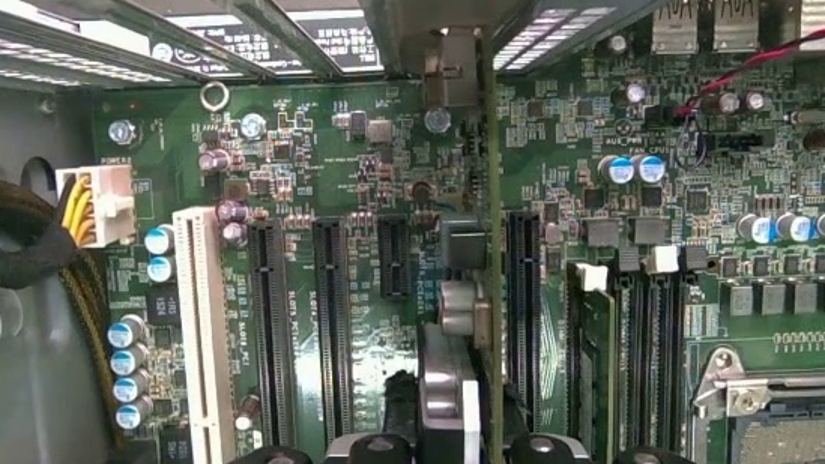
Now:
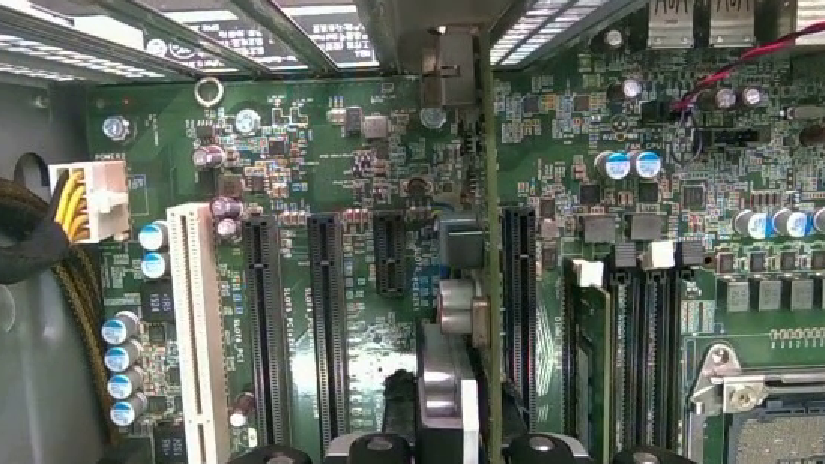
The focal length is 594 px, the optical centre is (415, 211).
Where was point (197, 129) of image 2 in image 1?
[203, 134]
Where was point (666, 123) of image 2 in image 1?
[670, 128]
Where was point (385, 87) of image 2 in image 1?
[390, 92]
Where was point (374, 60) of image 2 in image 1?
[379, 65]
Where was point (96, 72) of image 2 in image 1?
[103, 78]
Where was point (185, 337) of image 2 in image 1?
[191, 340]
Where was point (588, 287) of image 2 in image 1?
[592, 291]
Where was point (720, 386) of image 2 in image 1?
[723, 390]
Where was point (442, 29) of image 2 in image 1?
[445, 30]
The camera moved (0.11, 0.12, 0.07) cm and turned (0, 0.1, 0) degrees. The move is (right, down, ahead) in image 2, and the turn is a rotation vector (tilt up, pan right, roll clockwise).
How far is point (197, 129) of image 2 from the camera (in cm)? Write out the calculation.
In image 1: (203, 134)
Lens distortion: small
With the camera's turn undone = (203, 134) rotated by (0, -0.1, 0) degrees = (202, 134)
Disparity in x = 202 - 197 = 5 px, too small to triangulate
Depth ≈ 18.6 cm
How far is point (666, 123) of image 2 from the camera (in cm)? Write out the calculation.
In image 1: (670, 128)
Lens distortion: small
With the camera's turn undone = (670, 128) rotated by (0, -0.1, 0) degrees = (669, 128)
Disparity in y = 128 - 123 = 5 px, too small to triangulate
Depth ≈ 18.6 cm
